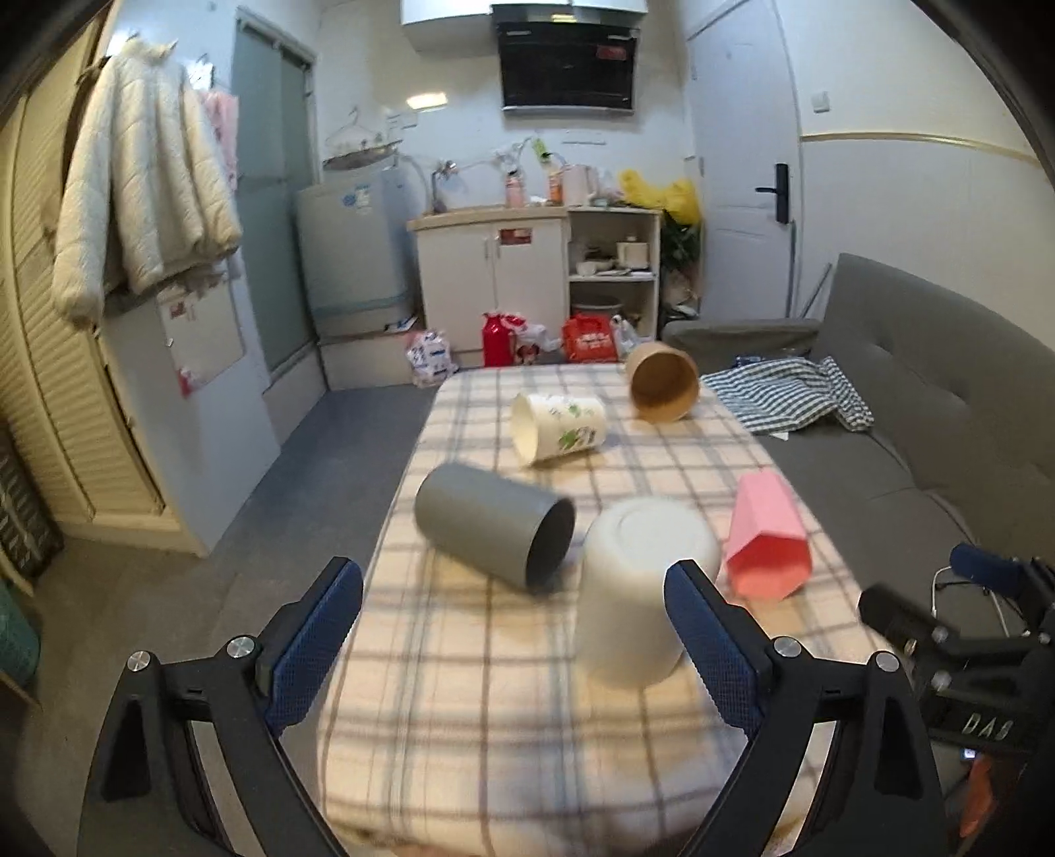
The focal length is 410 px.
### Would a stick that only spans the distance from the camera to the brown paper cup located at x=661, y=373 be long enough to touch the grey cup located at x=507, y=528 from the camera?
yes

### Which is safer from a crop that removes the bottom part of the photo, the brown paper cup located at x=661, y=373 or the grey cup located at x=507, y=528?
the brown paper cup

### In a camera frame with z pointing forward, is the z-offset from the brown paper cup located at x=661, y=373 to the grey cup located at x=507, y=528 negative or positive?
negative

